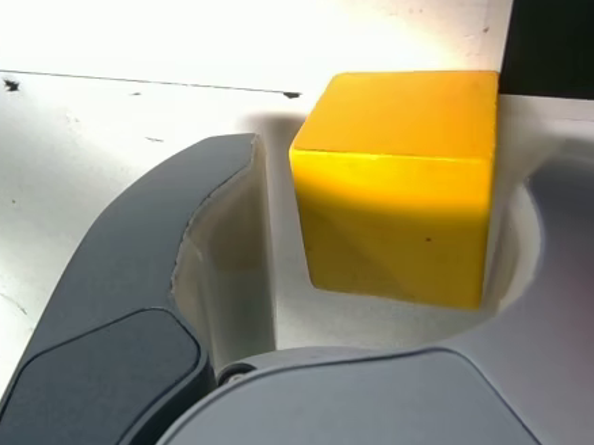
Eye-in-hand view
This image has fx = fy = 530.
<question>Sanity check: how long is the yellow cube seen at (392, 152) really (centimetres)? Reply in plain English.</question>
<answer>About 5.4 cm.</answer>
